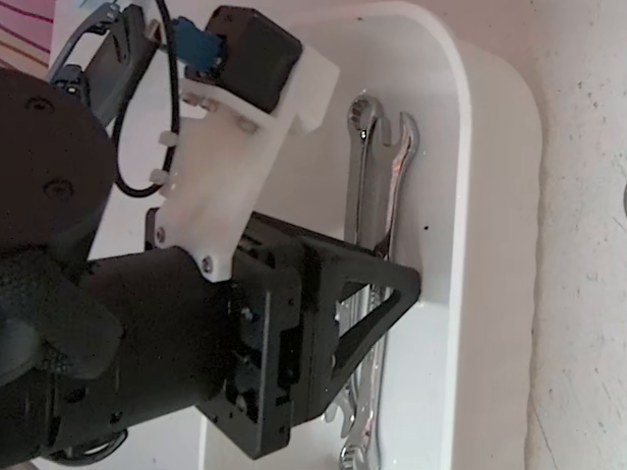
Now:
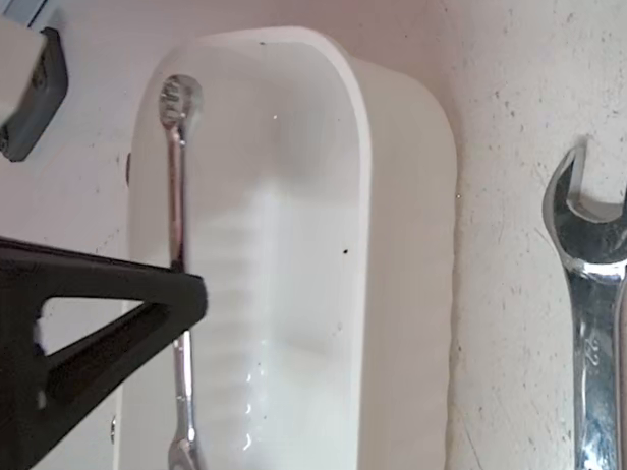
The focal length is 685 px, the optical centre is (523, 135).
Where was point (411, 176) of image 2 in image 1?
[498, 160]
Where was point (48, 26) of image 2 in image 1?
[132, 4]
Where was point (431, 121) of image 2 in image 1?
[516, 108]
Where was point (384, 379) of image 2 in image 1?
[468, 353]
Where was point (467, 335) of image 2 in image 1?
[541, 317]
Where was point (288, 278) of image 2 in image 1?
hidden
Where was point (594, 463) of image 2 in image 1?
out of view
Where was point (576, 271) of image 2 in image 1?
out of view
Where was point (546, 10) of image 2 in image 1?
out of view
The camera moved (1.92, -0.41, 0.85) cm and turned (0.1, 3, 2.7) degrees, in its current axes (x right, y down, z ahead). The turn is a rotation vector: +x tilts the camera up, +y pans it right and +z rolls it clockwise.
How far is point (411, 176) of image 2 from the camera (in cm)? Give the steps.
Same point in image 1: (498, 160)
Lens distortion: small
Corrected for the turn = (498, 160) rotated by (-0.1, -3, -2.7) degrees = (463, 163)
Disparity in x = 463 - 411 = 52 px
Pixels from centre = 463 - 523 = -60 px
Depth = (focal length * move right - pixels from centre * move ahead) / disparity = (685 * 1.92 - (-60) * 0.85) / 52 = (1315.2 - (-51)) / 52 = 1366.2 / 52 = 26.3 cm
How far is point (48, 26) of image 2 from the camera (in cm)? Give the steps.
Same point in image 1: (132, 4)
Lens distortion: small, but non-square pixels can throw off triangulation
Depth by eye: about 53.5 cm
